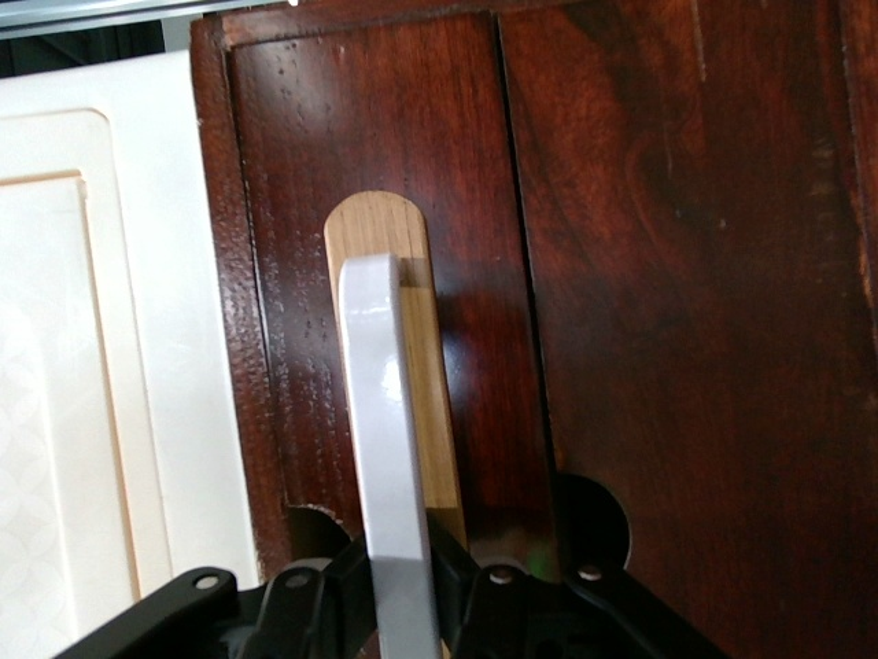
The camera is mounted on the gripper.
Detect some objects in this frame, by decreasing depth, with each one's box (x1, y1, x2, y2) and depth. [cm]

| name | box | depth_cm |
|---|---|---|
| white decorative panel | [0, 177, 136, 656] | 17.3 |
| white decorative panel | [0, 110, 171, 593] | 16.7 |
| light wooden stick | [324, 191, 466, 546] | 14.9 |

